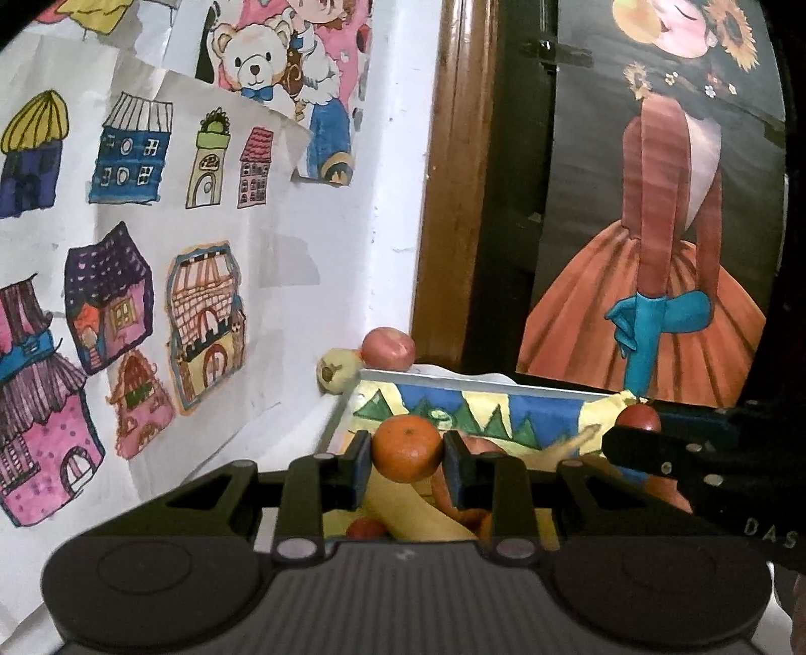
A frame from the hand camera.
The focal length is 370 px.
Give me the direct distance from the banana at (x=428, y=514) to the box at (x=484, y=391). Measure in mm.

Somewhere around 213 mm.

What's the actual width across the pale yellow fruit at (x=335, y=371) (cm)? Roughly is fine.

Around 4 cm, I'd say.

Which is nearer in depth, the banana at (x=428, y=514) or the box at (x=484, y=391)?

The banana is the nearer one.

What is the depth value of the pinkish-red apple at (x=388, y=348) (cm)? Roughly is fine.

Depth: 46 cm.

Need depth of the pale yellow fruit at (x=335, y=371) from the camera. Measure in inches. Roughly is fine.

Somewhere near 16 in.

